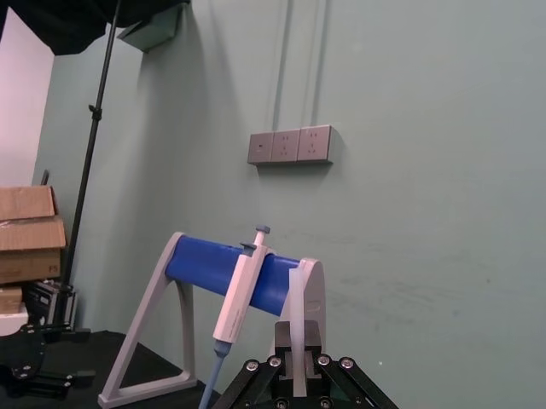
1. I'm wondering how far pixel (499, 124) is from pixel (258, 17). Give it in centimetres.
Around 79.5 centimetres
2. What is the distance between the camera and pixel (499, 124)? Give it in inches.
Around 24.5 inches
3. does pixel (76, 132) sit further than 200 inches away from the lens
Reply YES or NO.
NO
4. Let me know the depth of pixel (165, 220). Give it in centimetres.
Around 123.7 centimetres
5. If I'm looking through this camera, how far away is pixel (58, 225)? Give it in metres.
Around 1.655 metres
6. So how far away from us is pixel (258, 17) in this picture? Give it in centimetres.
Around 106.8 centimetres
